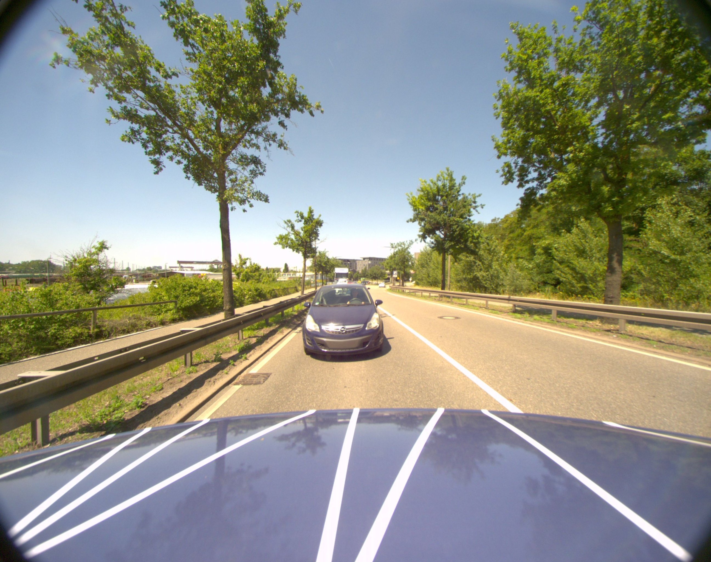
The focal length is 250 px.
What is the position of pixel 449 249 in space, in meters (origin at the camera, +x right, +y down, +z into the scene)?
(6.46, -2.40, 17.48)

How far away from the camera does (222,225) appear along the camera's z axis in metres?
6.71

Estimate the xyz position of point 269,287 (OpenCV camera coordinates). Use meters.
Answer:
(-7.76, 0.29, 22.26)

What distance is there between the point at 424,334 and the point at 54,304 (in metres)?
9.60

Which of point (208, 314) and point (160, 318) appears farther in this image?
point (208, 314)

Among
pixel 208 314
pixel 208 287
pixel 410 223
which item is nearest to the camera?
pixel 208 314

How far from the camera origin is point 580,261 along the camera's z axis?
1559 cm

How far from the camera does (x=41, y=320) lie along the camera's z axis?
5.45 metres

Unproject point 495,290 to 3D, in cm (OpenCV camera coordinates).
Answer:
(1288, 65, 2320)

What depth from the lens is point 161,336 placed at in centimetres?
748

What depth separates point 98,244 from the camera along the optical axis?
491 inches

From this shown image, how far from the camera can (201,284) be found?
11.7m

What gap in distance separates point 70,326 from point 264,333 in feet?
15.2

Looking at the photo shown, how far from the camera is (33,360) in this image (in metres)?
5.01

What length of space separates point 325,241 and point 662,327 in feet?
91.8

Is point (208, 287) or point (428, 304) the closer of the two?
point (208, 287)

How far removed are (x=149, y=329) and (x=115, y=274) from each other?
26.6 ft

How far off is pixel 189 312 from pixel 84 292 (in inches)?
261

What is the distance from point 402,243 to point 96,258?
26259 mm

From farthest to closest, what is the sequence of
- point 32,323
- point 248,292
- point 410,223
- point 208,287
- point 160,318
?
point 410,223, point 248,292, point 208,287, point 160,318, point 32,323

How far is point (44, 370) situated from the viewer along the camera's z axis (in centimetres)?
465

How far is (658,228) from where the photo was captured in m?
11.2

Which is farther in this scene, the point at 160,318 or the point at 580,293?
the point at 580,293
